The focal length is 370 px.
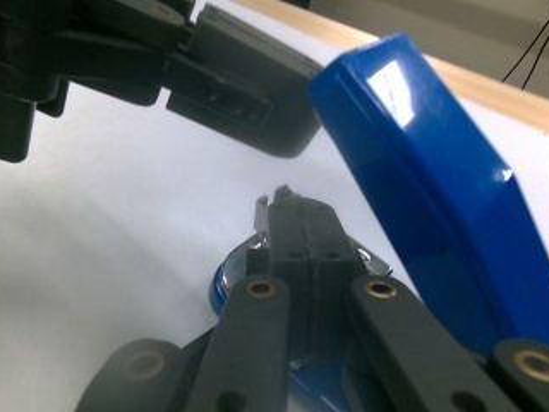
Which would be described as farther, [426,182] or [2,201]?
[2,201]

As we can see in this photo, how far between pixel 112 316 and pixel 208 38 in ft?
0.346

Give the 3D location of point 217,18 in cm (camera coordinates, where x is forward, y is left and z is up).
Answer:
(8.4, 1.3, 4.3)

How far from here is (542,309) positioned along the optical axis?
0.284 feet

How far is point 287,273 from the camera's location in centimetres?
6.3

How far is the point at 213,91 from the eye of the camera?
0.084 m

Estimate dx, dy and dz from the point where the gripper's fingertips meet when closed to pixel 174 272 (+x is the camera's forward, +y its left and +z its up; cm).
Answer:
(3.8, 4.6, -2.1)

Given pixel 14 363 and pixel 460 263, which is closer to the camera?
pixel 460 263

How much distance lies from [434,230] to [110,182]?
0.512ft

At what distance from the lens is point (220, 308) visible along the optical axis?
0.136 meters

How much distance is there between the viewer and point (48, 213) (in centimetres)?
16.8

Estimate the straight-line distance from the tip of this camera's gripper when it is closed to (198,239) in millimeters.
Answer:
64

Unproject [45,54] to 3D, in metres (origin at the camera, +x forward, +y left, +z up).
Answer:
(0.060, 0.037, 0.025)

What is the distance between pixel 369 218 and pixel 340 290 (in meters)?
0.119

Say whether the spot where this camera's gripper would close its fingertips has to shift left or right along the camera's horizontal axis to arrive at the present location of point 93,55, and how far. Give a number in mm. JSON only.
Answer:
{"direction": "left", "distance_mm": 38}

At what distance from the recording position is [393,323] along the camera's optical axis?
0.161 ft

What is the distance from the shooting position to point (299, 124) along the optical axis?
0.308 feet

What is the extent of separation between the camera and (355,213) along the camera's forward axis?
0.180m

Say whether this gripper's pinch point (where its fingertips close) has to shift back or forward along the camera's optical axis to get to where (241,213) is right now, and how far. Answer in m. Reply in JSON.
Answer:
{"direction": "forward", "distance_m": 0.063}

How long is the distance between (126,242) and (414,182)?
0.125 m

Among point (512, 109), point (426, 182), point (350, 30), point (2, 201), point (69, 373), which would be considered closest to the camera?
point (426, 182)

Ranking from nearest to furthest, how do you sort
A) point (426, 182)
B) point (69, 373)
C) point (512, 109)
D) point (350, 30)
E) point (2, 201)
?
point (426, 182)
point (69, 373)
point (2, 201)
point (512, 109)
point (350, 30)

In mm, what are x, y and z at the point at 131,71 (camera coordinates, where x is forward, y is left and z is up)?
(73, 29, 27)

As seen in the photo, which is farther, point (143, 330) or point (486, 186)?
point (143, 330)

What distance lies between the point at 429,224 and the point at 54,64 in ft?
0.264

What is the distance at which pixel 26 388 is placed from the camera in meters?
0.117

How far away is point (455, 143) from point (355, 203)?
0.102 metres
